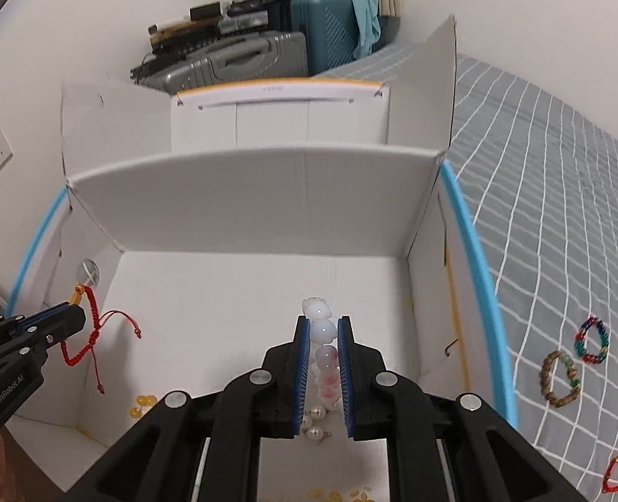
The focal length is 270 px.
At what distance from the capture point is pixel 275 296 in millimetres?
239

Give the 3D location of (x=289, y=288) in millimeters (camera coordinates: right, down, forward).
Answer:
(-18, 33, 243)

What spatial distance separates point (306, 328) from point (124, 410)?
21.6 cm

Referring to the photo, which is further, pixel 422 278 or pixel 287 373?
pixel 422 278

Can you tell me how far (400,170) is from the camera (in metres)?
0.174

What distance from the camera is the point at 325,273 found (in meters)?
0.250

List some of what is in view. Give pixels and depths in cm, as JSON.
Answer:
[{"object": "white box", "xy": [253, 218], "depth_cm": 22.5}]

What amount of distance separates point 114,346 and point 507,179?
1.908 feet

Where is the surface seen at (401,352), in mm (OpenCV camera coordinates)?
(74, 81, 199)

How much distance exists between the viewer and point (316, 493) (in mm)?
139

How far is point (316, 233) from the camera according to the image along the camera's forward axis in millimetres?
235

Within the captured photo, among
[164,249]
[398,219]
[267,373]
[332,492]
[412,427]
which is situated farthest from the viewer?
[164,249]

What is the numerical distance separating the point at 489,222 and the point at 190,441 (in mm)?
360

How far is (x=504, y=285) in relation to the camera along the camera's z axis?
9.02 inches

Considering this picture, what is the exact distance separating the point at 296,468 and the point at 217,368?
10.3 centimetres

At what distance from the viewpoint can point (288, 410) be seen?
64 millimetres

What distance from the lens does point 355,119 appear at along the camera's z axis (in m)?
0.361

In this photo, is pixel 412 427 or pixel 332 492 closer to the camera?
pixel 412 427
